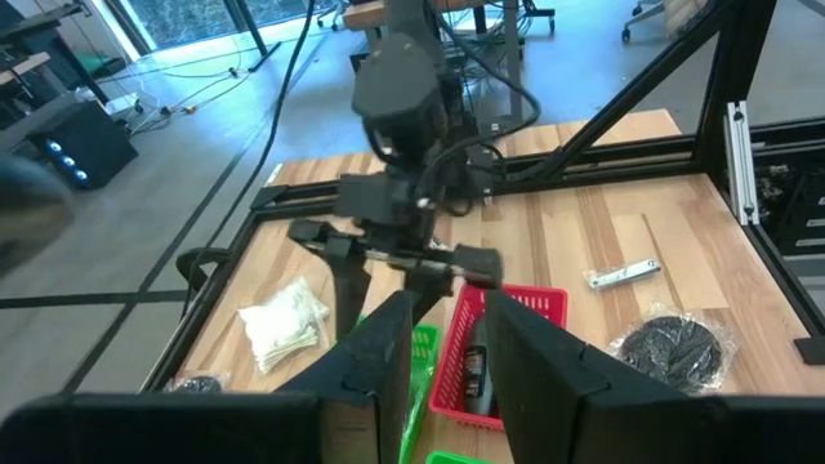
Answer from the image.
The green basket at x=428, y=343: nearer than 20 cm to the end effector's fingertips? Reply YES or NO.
NO
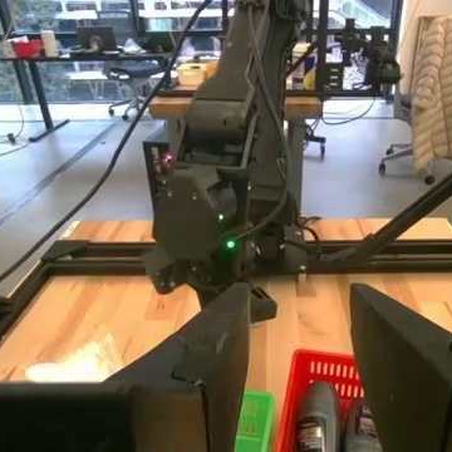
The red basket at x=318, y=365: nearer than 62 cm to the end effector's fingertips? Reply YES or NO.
YES
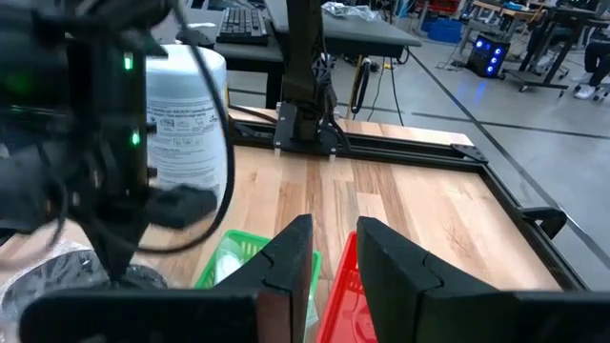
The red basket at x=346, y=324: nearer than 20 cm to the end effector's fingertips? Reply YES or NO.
NO
